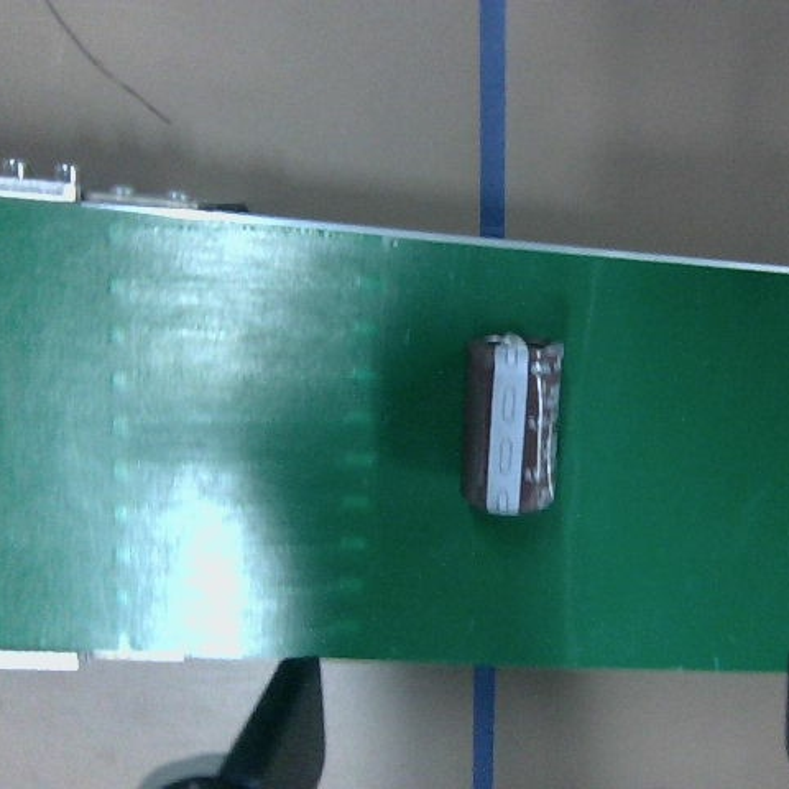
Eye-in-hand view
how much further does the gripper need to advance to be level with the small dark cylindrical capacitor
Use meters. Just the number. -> 0.070
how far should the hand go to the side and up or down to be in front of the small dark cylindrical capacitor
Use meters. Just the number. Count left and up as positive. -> (0.006, 0.058)
